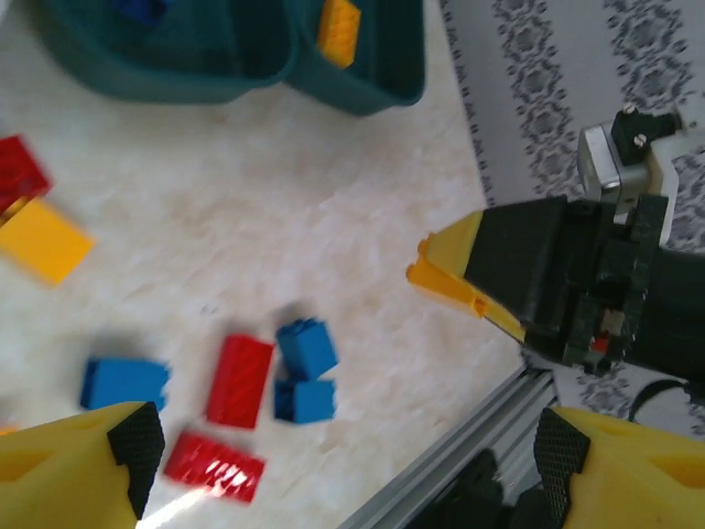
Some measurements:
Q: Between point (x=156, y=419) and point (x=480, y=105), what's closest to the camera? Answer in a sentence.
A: In the depth comparison of point (x=156, y=419) and point (x=480, y=105), the closer one is point (x=156, y=419).
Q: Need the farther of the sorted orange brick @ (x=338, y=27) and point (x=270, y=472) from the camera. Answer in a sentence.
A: Comparing point (x=270, y=472) and the sorted orange brick @ (x=338, y=27), the more distant object is the sorted orange brick @ (x=338, y=27).
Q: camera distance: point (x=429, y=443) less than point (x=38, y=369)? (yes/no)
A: no
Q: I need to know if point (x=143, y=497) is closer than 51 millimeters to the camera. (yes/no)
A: no
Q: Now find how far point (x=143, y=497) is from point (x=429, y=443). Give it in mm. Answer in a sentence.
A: A straight line from point (x=429, y=443) to point (x=143, y=497) would be 427 millimeters long.
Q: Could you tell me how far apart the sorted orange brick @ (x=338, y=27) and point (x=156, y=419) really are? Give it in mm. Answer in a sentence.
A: The 3D distance between the sorted orange brick @ (x=338, y=27) and point (x=156, y=419) comes to 418 millimeters.
